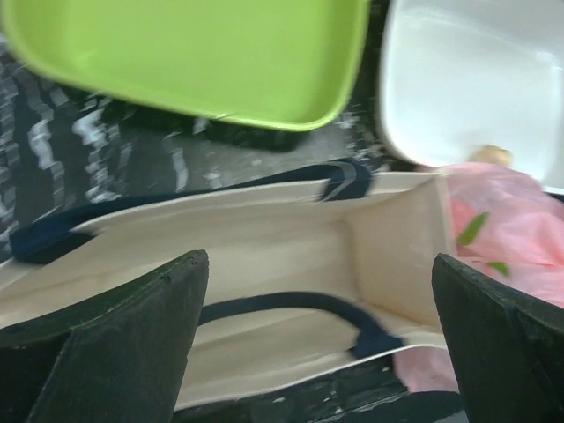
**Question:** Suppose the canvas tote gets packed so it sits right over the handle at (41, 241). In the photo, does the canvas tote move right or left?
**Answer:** left

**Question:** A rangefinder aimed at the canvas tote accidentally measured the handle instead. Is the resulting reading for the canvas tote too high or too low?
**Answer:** too low

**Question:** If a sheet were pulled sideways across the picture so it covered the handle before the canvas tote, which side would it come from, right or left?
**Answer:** left

